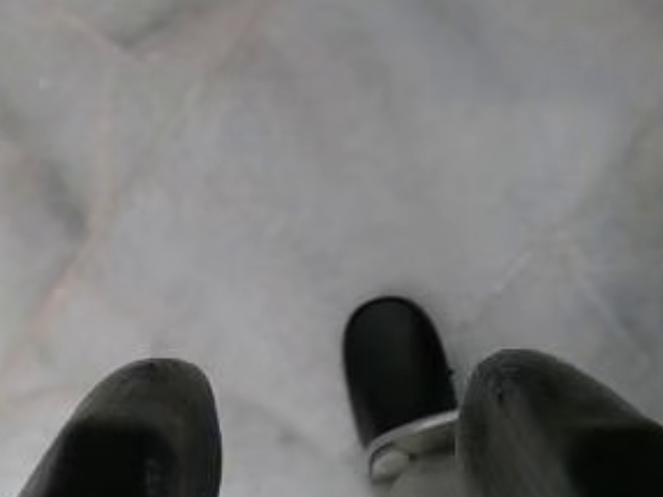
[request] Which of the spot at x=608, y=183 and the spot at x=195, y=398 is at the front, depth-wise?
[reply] the spot at x=195, y=398
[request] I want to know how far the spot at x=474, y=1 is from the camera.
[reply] 69 cm
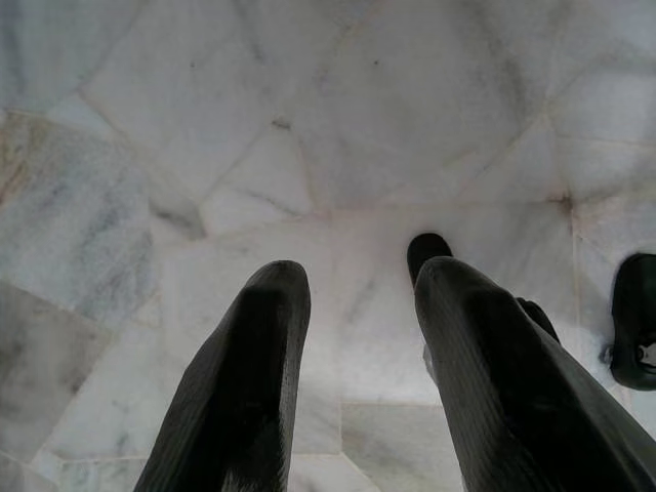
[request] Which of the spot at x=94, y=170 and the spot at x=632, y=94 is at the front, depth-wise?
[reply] the spot at x=632, y=94
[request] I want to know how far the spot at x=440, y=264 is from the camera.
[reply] 10 cm
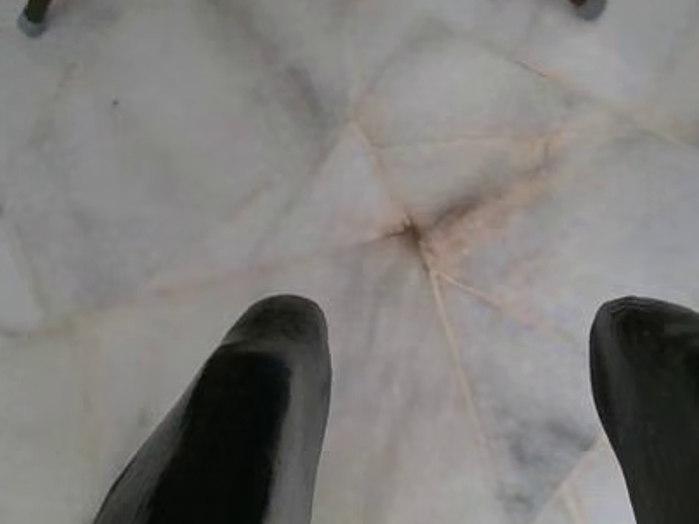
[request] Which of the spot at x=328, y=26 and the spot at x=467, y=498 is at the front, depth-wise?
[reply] the spot at x=467, y=498
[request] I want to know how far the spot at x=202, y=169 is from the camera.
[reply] 77 cm
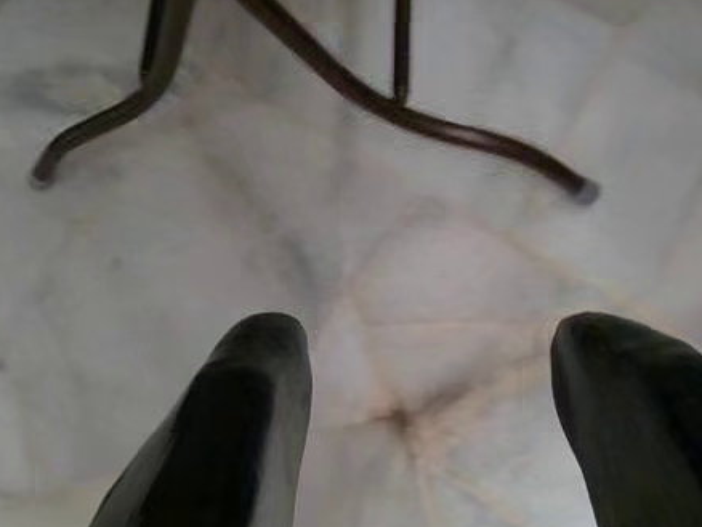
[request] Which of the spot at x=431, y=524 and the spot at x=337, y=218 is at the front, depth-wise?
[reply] the spot at x=431, y=524
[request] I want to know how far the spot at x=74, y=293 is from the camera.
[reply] 76 cm
